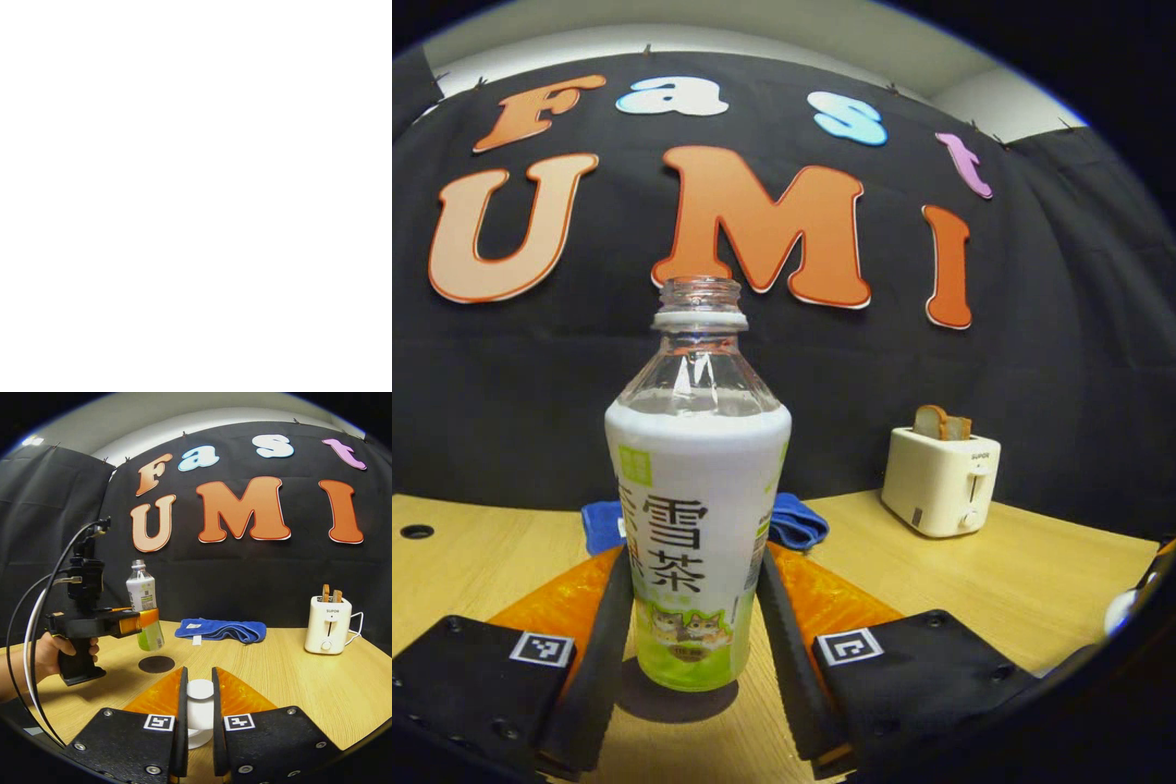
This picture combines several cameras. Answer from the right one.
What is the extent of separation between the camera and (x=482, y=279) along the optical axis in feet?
0.92

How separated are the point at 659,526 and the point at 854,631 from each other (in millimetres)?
66

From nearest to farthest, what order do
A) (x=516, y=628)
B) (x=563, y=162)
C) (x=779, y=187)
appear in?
(x=516, y=628), (x=563, y=162), (x=779, y=187)

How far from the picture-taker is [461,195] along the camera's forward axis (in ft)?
0.76

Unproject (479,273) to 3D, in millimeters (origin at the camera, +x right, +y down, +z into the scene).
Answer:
(-353, -173, 278)

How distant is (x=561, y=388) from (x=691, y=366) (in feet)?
1.17

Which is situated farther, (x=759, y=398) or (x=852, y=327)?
(x=852, y=327)

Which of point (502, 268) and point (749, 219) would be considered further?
point (749, 219)

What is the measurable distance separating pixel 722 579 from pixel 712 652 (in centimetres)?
5.1

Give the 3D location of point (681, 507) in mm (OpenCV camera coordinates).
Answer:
(-26, 35, 85)

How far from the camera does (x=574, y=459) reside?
14.72 inches

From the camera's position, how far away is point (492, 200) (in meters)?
0.26

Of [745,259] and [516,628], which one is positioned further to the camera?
[745,259]

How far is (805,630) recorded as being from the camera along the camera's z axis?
7.7 centimetres

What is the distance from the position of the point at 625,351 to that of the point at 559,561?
0.28 meters

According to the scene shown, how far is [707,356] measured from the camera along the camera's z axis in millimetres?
96

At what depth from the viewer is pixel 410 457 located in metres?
0.26

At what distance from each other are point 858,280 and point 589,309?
367mm

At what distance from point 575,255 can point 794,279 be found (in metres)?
0.28

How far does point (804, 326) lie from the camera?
1.483ft

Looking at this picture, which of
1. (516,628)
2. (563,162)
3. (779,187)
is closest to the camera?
(516,628)

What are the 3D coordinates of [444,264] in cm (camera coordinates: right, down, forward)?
(-39.8, -19.0, 24.6)

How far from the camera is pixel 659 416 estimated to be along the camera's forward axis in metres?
0.08
